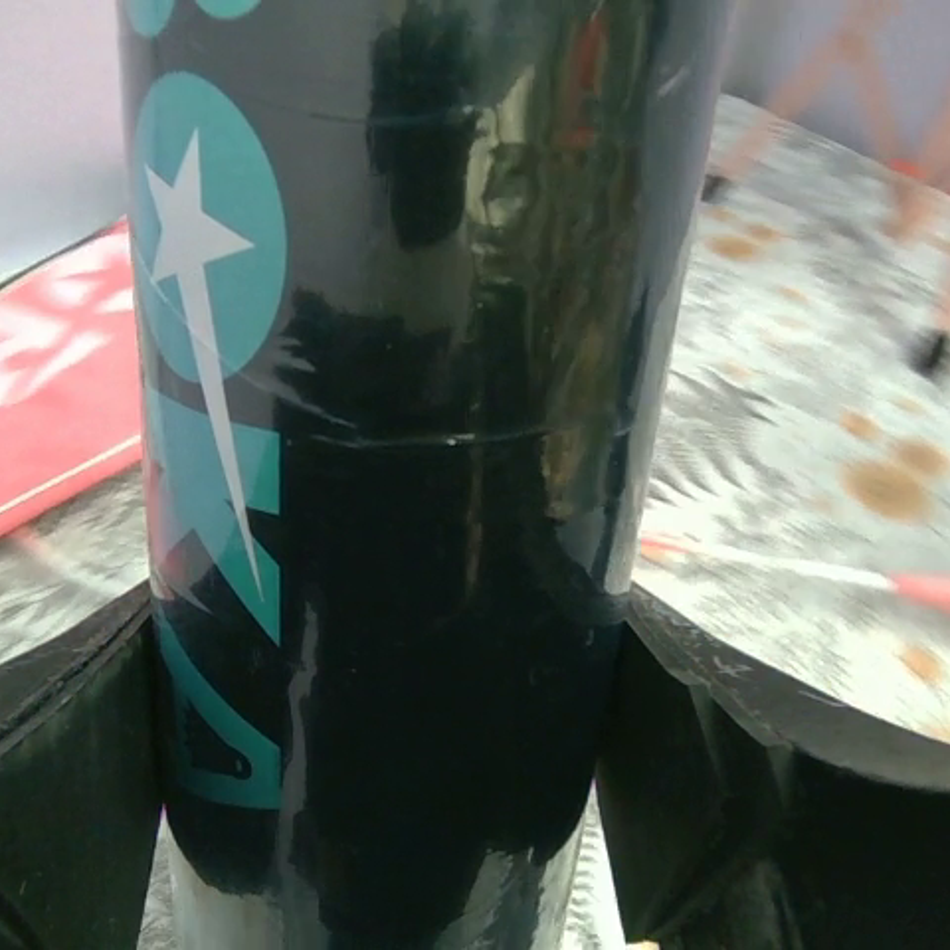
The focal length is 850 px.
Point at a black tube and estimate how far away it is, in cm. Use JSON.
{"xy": [418, 163], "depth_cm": 7.1}
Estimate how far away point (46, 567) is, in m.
0.41
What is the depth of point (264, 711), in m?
0.10
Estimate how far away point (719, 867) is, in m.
0.09
